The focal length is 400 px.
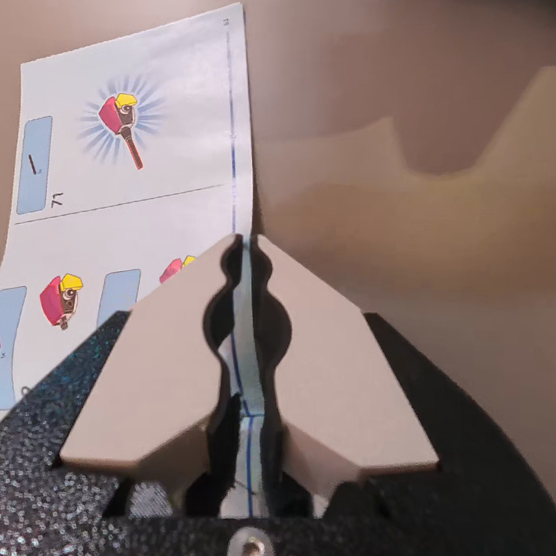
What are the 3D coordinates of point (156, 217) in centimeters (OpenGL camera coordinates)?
(-5.6, 2.7, -17.1)

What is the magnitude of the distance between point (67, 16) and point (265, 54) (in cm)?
12.6

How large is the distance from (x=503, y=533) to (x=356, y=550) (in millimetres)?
23

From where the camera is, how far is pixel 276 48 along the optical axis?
0.183 meters

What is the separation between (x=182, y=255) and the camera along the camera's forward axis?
0.163m

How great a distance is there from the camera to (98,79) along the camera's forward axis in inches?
7.81

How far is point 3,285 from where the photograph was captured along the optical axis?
173 mm

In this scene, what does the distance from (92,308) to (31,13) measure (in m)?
0.192

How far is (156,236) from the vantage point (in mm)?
168

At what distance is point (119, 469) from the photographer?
0.200 feet

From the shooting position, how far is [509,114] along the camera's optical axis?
15.8 cm

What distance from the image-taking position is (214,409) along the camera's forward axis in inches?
2.80

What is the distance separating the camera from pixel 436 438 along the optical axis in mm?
70

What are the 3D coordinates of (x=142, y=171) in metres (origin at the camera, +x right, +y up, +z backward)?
(-0.065, 0.050, -0.179)

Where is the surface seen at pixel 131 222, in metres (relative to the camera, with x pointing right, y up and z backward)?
(-0.068, 0.025, -0.172)
